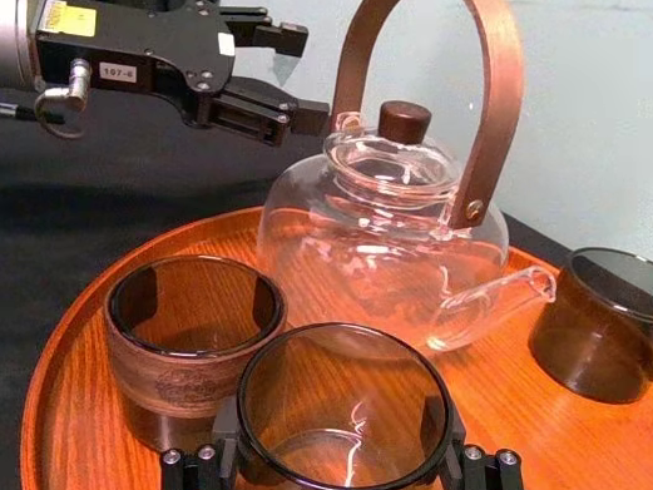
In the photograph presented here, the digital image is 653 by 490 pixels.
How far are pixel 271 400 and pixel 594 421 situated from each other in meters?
0.18

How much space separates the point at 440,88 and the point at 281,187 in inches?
12.57

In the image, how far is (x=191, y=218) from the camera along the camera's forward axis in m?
0.39

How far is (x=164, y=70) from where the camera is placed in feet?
0.88

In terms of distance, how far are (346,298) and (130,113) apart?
457 mm

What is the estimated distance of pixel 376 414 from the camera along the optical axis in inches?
7.41

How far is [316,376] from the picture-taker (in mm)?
187

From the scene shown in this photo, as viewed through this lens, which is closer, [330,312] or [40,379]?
[40,379]

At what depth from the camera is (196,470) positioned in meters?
0.15

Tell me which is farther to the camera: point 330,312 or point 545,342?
point 545,342

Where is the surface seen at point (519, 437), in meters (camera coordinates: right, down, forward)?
(0.094, 0.094, 0.236)

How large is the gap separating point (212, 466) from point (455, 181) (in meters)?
0.17

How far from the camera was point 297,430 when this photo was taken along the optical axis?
192 mm

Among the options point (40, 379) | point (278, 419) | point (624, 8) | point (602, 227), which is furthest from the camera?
point (602, 227)

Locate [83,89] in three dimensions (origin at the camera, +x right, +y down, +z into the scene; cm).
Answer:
(-12.1, -7.7, 24.5)

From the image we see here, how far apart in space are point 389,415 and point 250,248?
19.2 centimetres

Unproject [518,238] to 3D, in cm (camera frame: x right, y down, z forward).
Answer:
(17.0, -0.5, 44.1)

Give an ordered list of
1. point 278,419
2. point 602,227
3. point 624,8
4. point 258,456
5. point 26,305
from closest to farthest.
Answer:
point 258,456 → point 278,419 → point 26,305 → point 624,8 → point 602,227

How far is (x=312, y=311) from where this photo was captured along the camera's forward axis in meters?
0.25

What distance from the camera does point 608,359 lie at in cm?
25.5

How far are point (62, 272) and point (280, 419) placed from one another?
19.8cm

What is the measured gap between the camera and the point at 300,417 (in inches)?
7.52

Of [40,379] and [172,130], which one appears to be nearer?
[40,379]
